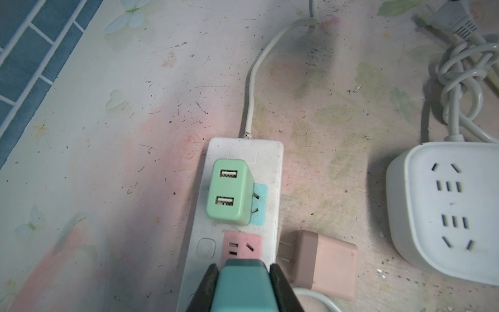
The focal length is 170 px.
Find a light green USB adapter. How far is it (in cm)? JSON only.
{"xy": [229, 194], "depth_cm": 11.8}
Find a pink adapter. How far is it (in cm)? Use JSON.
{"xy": [324, 262], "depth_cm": 14.2}
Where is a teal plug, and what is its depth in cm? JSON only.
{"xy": [243, 288], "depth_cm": 7.2}
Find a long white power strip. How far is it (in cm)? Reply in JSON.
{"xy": [271, 167], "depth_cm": 16.6}
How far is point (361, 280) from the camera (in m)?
0.156
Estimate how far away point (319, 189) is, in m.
0.182
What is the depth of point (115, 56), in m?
0.305
